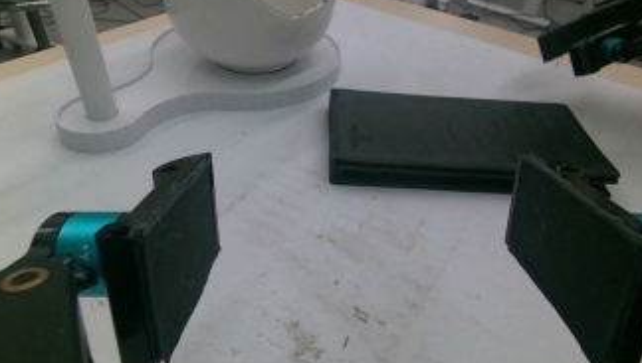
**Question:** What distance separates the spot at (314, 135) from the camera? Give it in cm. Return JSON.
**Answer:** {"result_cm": 31.4}

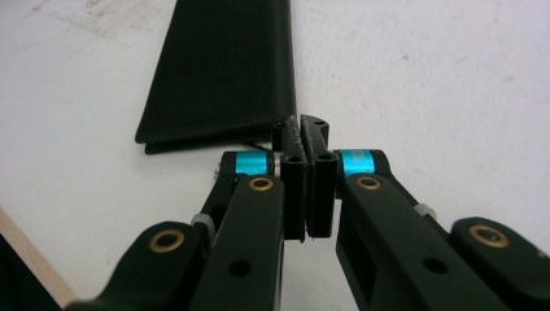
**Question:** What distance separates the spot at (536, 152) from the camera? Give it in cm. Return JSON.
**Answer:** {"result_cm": 13.4}

